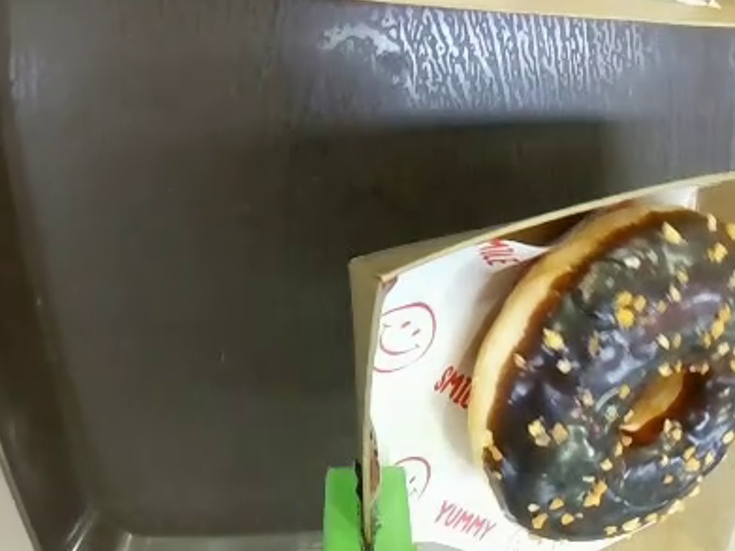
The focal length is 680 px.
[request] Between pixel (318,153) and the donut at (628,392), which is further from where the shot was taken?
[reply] pixel (318,153)
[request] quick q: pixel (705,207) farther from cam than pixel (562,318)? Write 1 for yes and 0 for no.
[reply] 1
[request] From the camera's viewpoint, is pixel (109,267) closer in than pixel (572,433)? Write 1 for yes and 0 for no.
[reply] 0
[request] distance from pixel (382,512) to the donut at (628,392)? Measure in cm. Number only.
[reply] 6
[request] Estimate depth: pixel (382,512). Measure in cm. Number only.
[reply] 12
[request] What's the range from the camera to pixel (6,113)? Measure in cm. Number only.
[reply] 19
